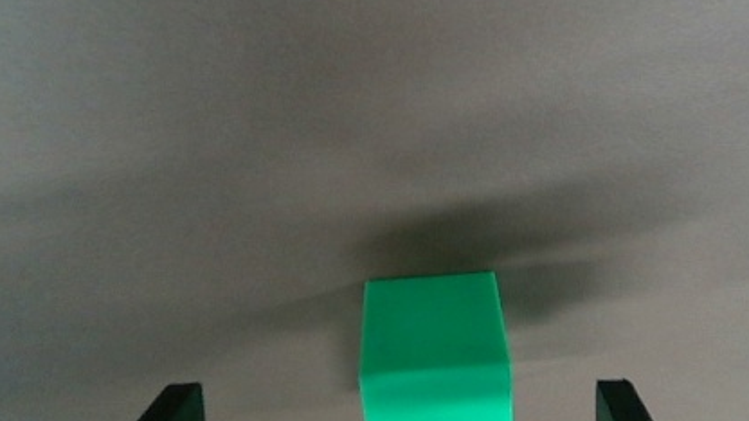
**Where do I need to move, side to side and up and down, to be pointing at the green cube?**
9 mm right and 6 mm up, roughly.

